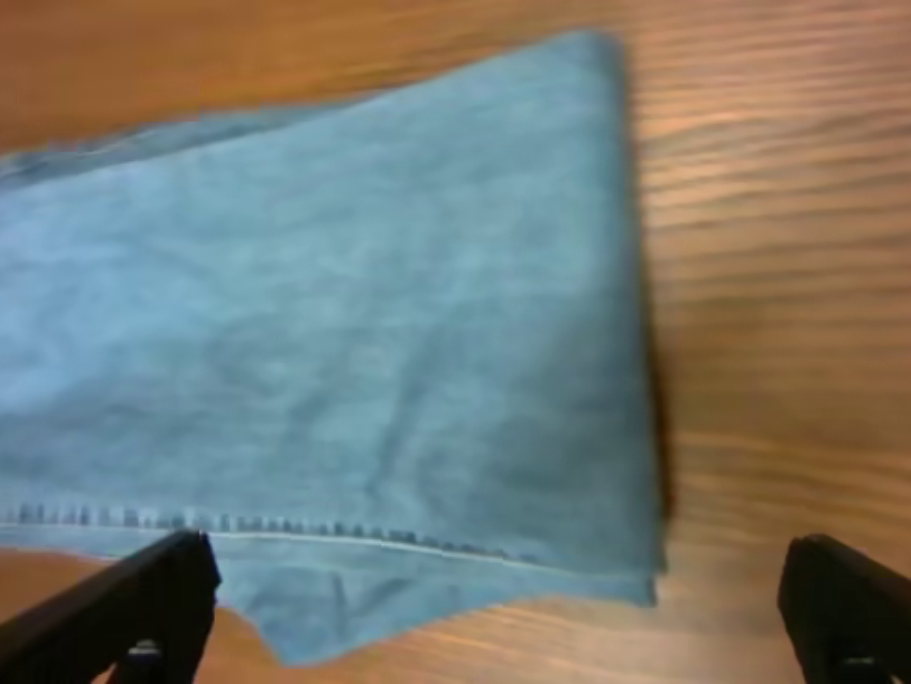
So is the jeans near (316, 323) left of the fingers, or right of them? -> left
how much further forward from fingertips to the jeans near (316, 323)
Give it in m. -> 0.173
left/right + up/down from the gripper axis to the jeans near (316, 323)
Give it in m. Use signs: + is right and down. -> [-0.080, 0.034]
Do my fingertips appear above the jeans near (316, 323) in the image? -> no
